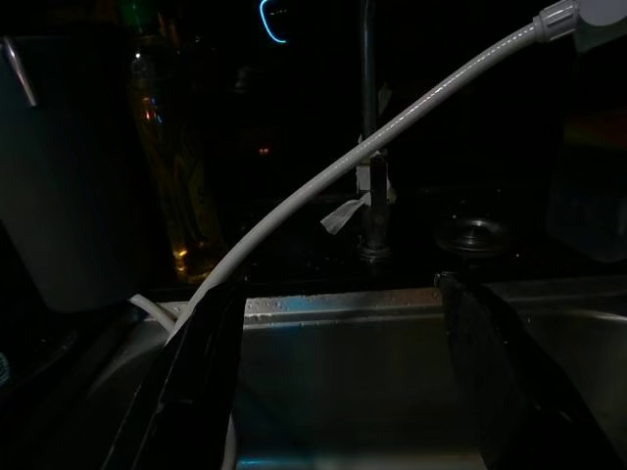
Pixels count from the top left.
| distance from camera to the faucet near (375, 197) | 13.7 inches |
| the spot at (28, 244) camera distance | 14.0 inches |
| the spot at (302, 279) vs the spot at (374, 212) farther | the spot at (302, 279) |
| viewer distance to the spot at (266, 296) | 15.6 inches |
